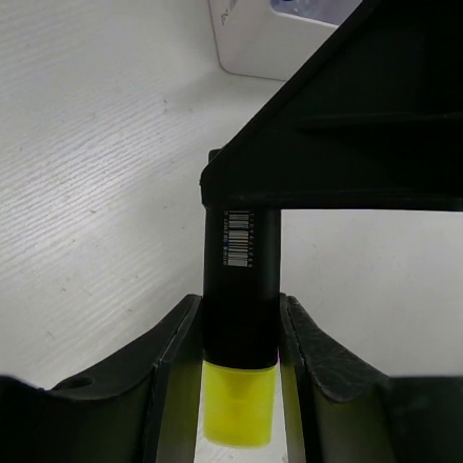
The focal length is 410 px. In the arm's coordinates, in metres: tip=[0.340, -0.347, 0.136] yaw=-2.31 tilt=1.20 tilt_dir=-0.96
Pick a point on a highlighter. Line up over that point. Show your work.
Highlighter: pixel (241, 264)
Going straight down, the gripper lands at: (241, 303)
Gap right in the image ≈ -0.009 m
Gap up in the image ≈ 0.009 m
Image right, in the arm's axes = (cos(yaw), sin(yaw)) = (cos(-2.31), sin(-2.31)) = (-0.674, -0.739)
Image up, in the arm's axes = (-sin(yaw), cos(yaw)) = (0.739, -0.674)
Move = gap right · image right + gap up · image up = -0.009 · (-0.674, -0.739) + 0.009 · (0.739, -0.674) = (0.013, 0.001) m
Target = tip + move = (0.340, -0.347) + (0.013, 0.001) = (0.353, -0.346) m
Length of the move = √(0.013² + 0.001²) = 0.013 m
Lined up to begin with (within 0.02 m)? 0.013 < 0.02, so yes
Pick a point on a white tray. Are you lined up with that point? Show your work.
White tray: pixel (255, 47)
Going straight down, the gripper lands at: (241, 303)
Gap right in the image ≈ 0.049 m
Gap up in the image ≈ 0.194 m
Image right, in the arm's axes = (cos(yaw), sin(yaw)) = (cos(-2.31), sin(-2.31)) = (-0.674, -0.739)
Image up, in the arm's axes = (-sin(yaw), cos(yaw)) = (0.739, -0.674)
Move = gap right · image right + gap up · image up = 0.049 · (-0.674, -0.739) + 0.194 · (0.739, -0.674) = (0.110, -0.167) m
Target = tip + move = (0.340, -0.347) + (0.110, -0.167) = (0.450, -0.514) m
Length of the move = √(0.110² + (-0.167)²) = 0.200 m
Lined up (within 0.02 m)? 0.200 ≥ 0.02, so no
